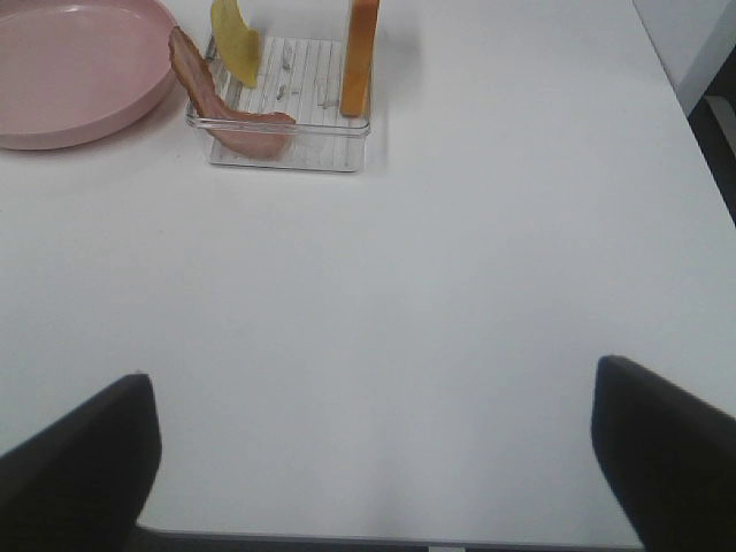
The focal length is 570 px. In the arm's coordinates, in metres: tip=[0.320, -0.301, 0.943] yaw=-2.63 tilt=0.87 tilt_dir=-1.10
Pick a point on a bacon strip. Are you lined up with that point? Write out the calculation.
Bacon strip: pixel (190, 68)
Spot straight below the gripper: (337, 508)
Offset right in the image ≈ -0.110 m
Offset up in the image ≈ 0.283 m
Image right, in the arm's axes = (cos(yaw), sin(yaw)) = (cos(-2.63), sin(-2.63)) = (-0.872, -0.490)
Image up, in the arm's axes = (-sin(yaw), cos(yaw)) = (0.490, -0.872)
Move = offset right × image right + offset up × image up = -0.110 × (-0.872, -0.490) + 0.283 × (0.490, -0.872) = (0.235, -0.193) m
New position = tip + move = (0.320, -0.301) + (0.235, -0.193) = (0.555, -0.494) m
Distance to move = √(0.235² + (-0.193)²) = 0.304 m
Lined up (within 0.02 m)? 0.304 ≥ 0.02, so no
